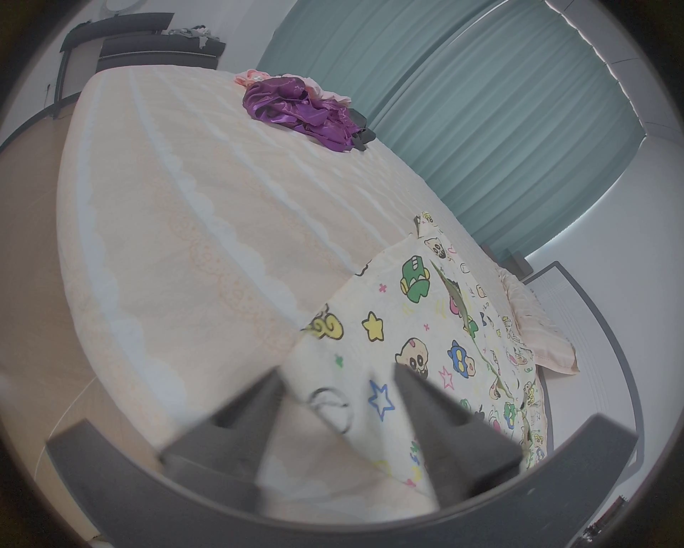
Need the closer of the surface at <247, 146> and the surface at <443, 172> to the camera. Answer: The surface at <247, 146>
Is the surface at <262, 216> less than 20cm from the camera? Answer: Yes
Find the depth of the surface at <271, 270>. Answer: 11.4cm
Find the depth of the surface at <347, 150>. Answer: 39.3cm
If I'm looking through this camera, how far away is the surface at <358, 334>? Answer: 12.2cm
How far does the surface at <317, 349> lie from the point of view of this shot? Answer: 10.3cm
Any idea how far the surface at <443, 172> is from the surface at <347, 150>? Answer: 125.5cm
